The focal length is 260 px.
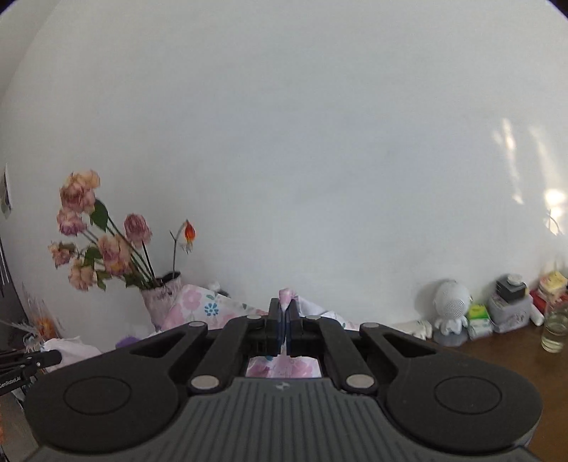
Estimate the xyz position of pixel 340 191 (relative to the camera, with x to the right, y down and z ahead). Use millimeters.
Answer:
(112, -99, 523)

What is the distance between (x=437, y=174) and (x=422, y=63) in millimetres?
234

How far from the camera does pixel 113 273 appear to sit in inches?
19.48

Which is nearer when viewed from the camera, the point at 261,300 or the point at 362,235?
the point at 362,235

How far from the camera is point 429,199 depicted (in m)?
0.475

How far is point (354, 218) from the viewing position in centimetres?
53.1

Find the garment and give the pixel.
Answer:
(209, 306)

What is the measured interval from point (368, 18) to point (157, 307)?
2.699 ft

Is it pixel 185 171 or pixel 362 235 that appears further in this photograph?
pixel 185 171

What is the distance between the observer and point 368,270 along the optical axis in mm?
555

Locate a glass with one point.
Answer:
(554, 329)

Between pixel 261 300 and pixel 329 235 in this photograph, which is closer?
pixel 329 235

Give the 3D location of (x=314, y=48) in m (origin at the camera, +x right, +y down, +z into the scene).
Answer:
(0.061, -0.396, 0.442)

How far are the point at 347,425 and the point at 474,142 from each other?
57.3 cm

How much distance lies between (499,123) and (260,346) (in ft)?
1.993

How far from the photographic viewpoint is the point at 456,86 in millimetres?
385

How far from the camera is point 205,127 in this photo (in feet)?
1.819

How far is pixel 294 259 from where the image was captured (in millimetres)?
593

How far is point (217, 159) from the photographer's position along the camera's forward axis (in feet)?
1.875
